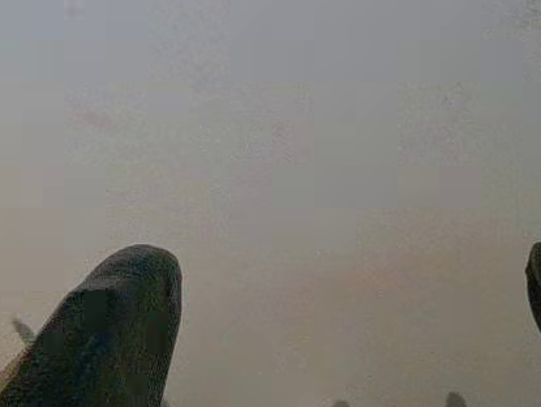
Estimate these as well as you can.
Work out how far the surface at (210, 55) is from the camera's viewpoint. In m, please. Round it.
Looks like 0.21 m.
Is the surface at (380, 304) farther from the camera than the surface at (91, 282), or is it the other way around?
The surface at (380, 304).
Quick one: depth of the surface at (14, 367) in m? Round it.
About 0.07 m.
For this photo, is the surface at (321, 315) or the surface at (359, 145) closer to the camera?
The nearer one is the surface at (359, 145).
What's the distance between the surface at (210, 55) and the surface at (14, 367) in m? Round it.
About 0.16 m apart.
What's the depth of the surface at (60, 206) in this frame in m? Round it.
Maybe 0.29 m.
